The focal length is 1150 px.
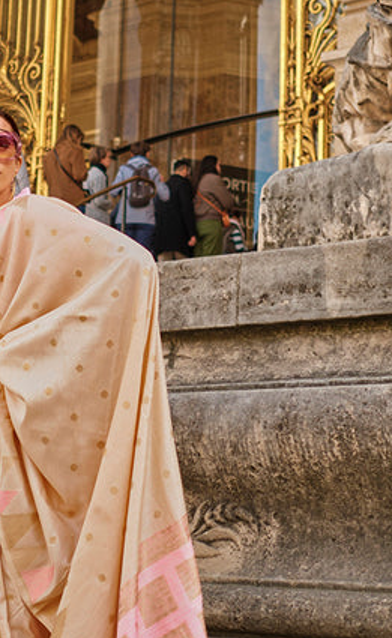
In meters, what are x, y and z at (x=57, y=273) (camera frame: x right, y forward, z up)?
(-0.23, 1.93, 0.08)

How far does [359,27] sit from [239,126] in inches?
185

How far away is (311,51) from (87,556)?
31.0 feet

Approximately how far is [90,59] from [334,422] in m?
12.9

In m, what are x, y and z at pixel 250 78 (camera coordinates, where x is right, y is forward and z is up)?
(0.62, 13.47, 2.77)

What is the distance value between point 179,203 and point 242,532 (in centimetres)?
810

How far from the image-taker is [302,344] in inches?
96.7

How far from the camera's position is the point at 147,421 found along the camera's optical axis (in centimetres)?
188

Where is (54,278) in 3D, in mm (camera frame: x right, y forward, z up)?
(-237, 1929, 68)

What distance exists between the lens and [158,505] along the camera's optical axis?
1862 mm

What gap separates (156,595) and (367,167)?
131 centimetres

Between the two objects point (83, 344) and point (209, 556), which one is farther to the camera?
point (209, 556)

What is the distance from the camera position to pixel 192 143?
13.6 metres

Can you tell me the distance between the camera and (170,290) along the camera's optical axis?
2.66 metres

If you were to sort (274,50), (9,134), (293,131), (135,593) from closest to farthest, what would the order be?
(135,593) → (9,134) → (293,131) → (274,50)

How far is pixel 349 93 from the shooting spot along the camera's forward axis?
3.35 m

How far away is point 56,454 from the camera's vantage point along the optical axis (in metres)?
1.85

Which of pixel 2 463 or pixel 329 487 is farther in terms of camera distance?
pixel 329 487

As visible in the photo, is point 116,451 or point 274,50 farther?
point 274,50

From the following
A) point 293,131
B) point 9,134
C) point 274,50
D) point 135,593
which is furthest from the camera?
point 274,50

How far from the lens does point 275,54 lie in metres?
13.0

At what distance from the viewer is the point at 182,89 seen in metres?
14.2

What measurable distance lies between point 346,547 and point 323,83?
28.5ft
